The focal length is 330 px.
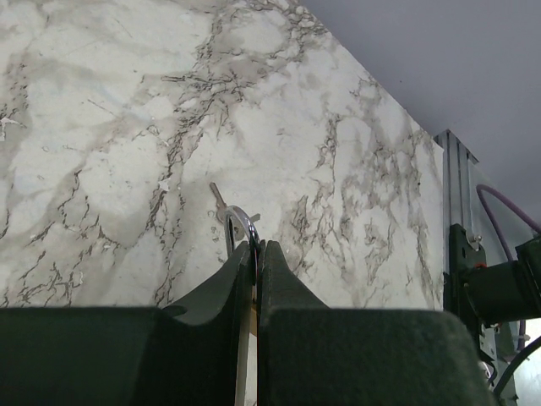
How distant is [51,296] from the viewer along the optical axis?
162 mm

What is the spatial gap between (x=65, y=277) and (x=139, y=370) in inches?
6.66

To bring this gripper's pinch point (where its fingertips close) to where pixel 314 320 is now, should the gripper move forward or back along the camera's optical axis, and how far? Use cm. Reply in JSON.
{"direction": "back", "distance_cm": 11.6}

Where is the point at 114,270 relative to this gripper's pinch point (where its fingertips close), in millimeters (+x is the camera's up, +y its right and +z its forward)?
(-16, -82, 35)

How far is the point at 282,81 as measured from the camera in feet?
1.16

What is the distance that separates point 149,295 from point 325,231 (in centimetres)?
16.4

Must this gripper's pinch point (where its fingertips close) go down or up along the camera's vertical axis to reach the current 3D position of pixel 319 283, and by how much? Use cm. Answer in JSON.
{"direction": "down", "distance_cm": 4.3}

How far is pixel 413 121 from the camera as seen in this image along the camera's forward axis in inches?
20.61

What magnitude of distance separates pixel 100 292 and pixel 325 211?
0.20 meters

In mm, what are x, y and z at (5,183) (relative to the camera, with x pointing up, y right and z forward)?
(12, -139, 170)

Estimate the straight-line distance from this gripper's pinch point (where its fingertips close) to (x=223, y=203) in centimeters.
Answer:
10.1

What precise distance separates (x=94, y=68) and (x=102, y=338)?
247 mm

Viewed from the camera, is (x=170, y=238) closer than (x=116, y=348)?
No

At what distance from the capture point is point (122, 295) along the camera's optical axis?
18.1 cm

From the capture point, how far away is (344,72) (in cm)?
45.0

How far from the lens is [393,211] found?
37.9cm

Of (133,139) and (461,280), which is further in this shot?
(461,280)

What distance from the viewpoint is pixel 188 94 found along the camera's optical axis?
268 millimetres

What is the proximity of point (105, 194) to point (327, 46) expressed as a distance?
0.37 m

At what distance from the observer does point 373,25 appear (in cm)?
49.0

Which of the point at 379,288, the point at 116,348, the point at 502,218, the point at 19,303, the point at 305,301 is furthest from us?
the point at 502,218

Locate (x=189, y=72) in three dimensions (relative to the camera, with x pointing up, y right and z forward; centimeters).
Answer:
(11.4, -7.1, 27.8)

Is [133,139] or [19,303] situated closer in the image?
[19,303]

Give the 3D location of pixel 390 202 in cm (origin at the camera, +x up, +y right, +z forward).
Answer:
(0.6, 13.5, 38.4)

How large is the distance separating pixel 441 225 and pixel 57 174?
43.0 centimetres

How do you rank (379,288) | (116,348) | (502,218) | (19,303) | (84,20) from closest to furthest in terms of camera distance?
(116,348)
(19,303)
(84,20)
(379,288)
(502,218)

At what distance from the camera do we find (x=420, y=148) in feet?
1.63
